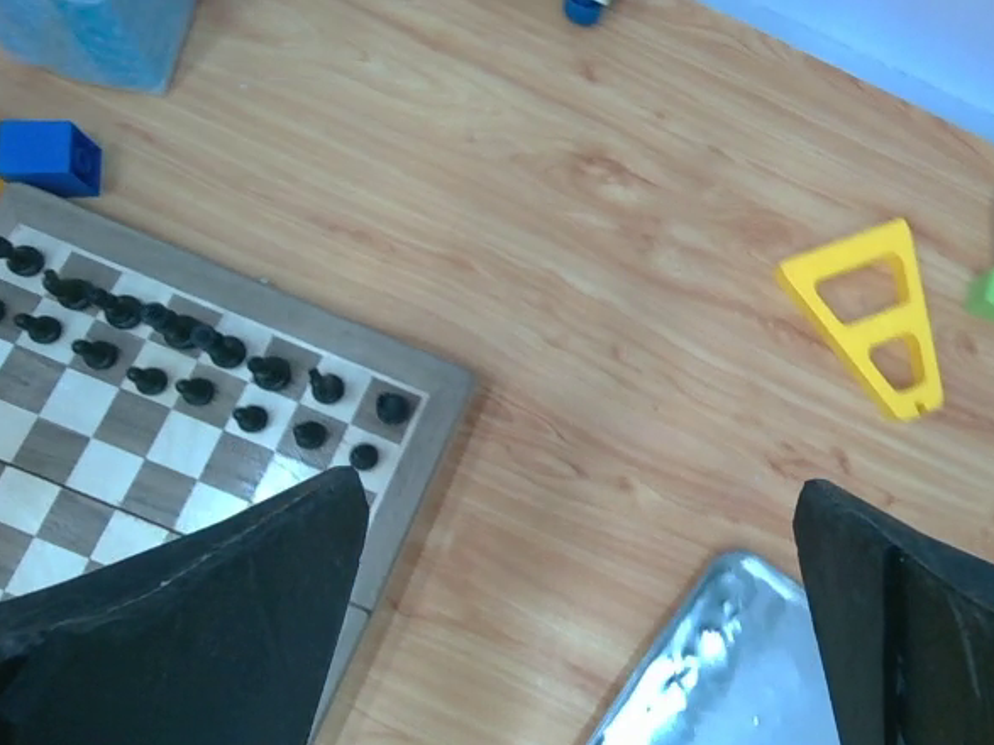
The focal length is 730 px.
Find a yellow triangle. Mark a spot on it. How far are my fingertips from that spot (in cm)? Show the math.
Where the fingertips would meet: at (576, 487), depth: about 14.9 cm
Yellow triangle: at (867, 315), depth: about 48.3 cm
Ahead = object depth - fingertip depth = 48.3 - 14.9 = 33.4 cm
Right of the fingertips: about 18.0 cm
Down from the fingertips: about -7.4 cm
Distance = sqrt(ahead^2 + right^2 + down^2) = sqrt(33.4^2 + 18.0^2 + (-7.4)^2) = 38.7 cm
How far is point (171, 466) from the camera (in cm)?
39.3
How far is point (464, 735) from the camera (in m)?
0.409
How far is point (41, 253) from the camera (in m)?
0.405
